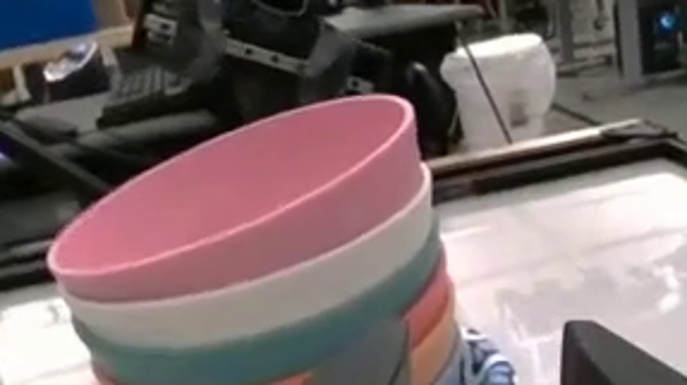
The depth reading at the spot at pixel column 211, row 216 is 0.38 m.
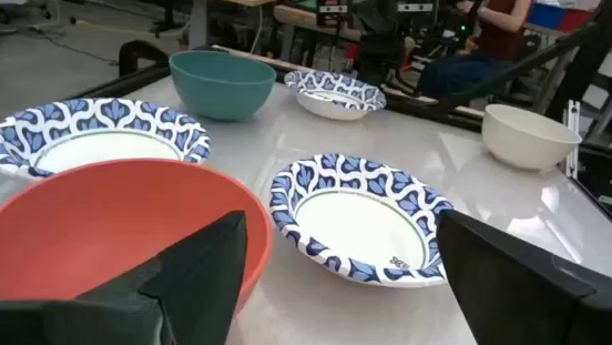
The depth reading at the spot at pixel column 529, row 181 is 0.60 m.
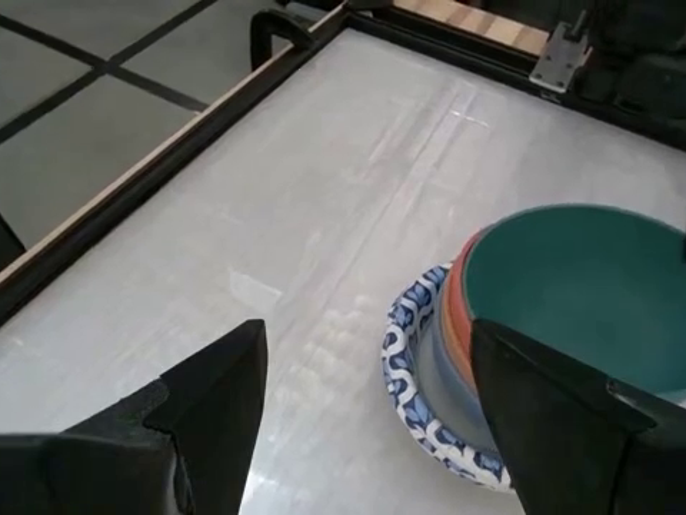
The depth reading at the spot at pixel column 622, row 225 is 0.33 m.
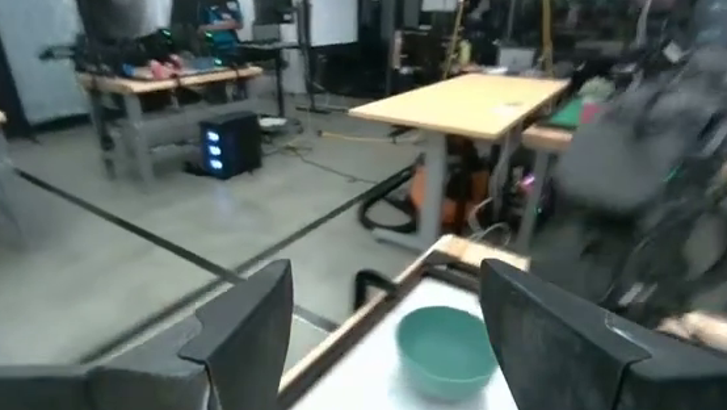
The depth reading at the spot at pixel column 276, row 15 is 4.40 m.
